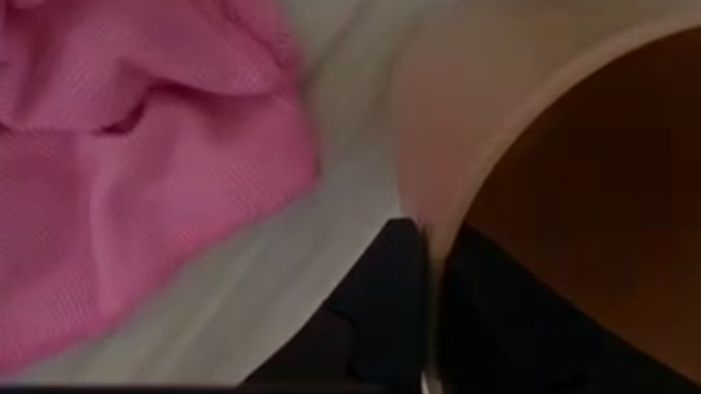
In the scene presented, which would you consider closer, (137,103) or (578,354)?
(578,354)

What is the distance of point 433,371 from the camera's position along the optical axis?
97 millimetres

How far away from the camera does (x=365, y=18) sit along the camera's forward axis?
0.229m

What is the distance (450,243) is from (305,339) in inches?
1.22

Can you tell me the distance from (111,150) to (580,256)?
13.5 cm

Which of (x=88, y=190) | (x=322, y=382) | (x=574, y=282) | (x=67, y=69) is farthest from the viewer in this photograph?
(x=88, y=190)

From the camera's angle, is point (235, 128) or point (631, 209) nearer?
point (631, 209)

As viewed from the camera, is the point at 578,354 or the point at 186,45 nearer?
the point at 578,354

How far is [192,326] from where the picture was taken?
0.812 ft

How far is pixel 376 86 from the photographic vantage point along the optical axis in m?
0.234

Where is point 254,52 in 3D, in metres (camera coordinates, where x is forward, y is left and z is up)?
(0.207, 0.029, 0.044)

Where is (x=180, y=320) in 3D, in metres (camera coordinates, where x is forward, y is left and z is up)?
(0.247, 0.059, -0.043)

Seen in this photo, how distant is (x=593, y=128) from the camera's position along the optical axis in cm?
18.3

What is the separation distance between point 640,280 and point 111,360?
0.178 m

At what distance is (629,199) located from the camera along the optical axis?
0.172m

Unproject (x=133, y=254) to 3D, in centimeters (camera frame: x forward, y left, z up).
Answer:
(22.2, 6.8, -1.8)

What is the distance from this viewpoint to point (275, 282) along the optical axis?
0.810 ft

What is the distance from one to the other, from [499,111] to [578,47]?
0.013 meters

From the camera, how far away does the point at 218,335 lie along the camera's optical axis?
0.818 ft

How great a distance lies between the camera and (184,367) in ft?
0.823

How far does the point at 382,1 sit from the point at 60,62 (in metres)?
0.103

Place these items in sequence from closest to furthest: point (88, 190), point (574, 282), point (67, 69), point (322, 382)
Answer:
point (322, 382), point (574, 282), point (67, 69), point (88, 190)

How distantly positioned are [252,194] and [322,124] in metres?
0.035
